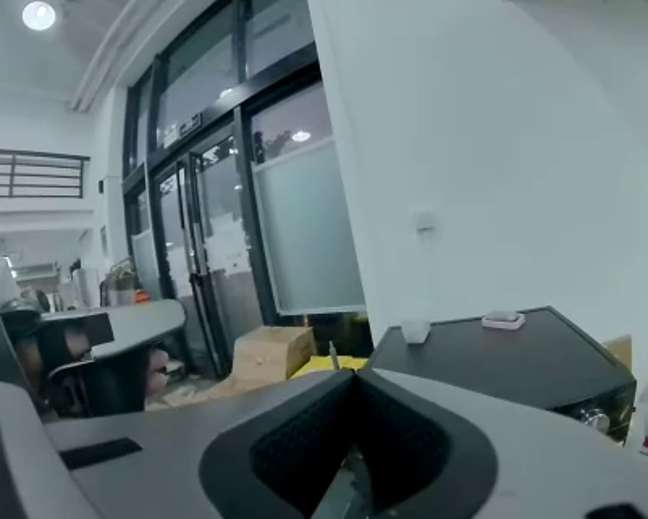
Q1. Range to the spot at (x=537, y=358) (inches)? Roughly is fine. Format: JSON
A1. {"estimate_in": 16}

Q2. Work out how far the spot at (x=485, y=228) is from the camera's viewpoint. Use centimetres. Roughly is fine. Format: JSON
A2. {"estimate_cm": 93}

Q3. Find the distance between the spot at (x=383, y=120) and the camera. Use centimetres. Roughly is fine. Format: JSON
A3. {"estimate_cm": 108}

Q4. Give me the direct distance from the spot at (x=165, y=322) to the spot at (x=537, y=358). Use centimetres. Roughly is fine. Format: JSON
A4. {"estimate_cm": 64}

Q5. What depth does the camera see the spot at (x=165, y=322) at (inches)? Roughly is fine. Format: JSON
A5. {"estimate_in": 6}

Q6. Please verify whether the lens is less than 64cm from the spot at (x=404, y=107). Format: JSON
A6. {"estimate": false}

